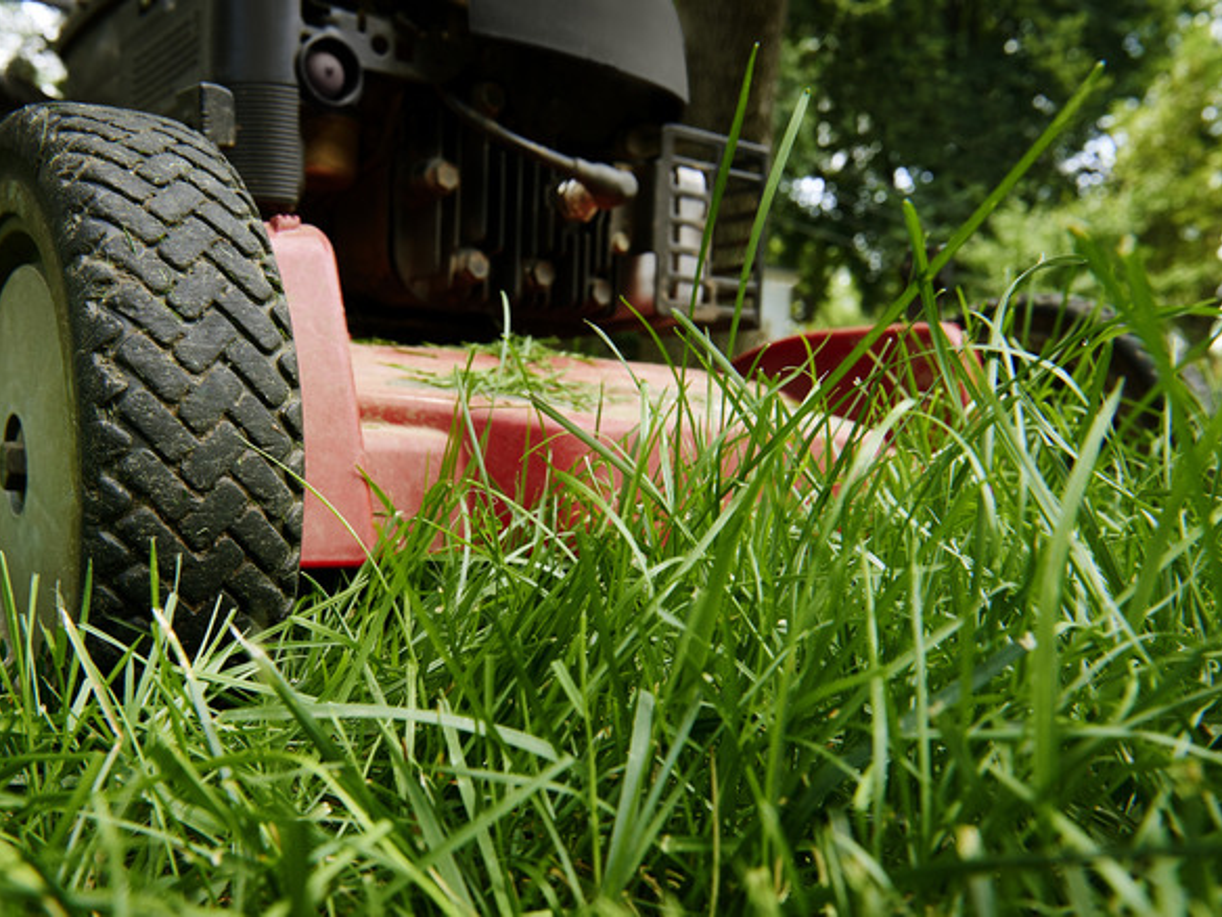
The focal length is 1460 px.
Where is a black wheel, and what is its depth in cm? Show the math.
Pixel: (118, 379)
Edges: (80, 107), (147, 631)
Span in the image = √((147 - 80)² + (631 - 107)²) = 528 px
Physical span ≈ 20.5 cm
Distance = focal length × physical span / span in the image = 1460 × 20.5 / 528 = 56.7 cm
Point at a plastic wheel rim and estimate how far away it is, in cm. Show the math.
Pixel: (21, 449)
Edges: (17, 269), (38, 616)
Span in the image = √((38 - 17)² + (616 - 269)²) = 348 px
Physical span ≈ 15.3 cm
Distance = focal length × physical span / span in the image = 1460 × 15.3 / 348 = 64.2 cm
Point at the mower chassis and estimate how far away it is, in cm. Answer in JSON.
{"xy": [346, 411], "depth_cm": 63.8}
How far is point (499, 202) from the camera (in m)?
0.94
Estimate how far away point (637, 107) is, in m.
0.94
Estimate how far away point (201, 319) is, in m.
0.56
